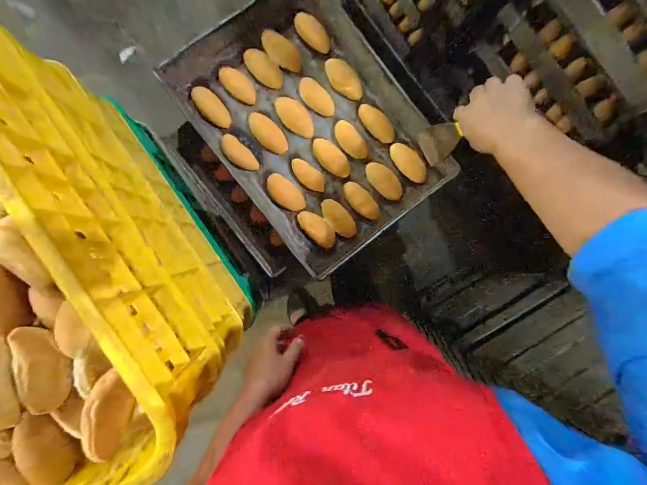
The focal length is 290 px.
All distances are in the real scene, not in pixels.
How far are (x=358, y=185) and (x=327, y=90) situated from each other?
0.21 metres

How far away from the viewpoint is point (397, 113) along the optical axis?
23.67 inches

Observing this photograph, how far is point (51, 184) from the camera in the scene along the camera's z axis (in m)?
0.29

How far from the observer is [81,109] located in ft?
1.51

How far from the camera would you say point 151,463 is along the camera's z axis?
251 millimetres

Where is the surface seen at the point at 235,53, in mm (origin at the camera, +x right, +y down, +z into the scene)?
(-176, -378, 571)

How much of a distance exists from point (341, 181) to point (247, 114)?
236mm

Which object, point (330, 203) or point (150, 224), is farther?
point (330, 203)

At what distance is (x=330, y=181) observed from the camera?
0.60 metres

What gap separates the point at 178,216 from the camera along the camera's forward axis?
56.5cm

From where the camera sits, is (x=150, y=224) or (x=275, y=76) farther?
(x=275, y=76)

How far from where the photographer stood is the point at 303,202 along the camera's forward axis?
1.961ft

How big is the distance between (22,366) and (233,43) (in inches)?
23.88

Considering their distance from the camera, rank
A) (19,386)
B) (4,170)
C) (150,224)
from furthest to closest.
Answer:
(150,224) → (19,386) → (4,170)

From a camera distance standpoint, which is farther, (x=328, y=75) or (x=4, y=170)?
(x=328, y=75)

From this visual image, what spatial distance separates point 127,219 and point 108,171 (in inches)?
3.88

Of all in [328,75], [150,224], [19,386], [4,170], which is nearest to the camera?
[4,170]

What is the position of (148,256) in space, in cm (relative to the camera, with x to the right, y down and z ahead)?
(-23.2, 1.9, 37.8)

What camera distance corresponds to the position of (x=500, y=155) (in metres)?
0.36

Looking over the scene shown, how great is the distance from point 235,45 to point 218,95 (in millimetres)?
104

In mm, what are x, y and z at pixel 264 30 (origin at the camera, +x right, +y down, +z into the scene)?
(-119, -430, 579)

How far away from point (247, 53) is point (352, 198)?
35.9cm

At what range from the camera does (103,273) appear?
0.953 feet
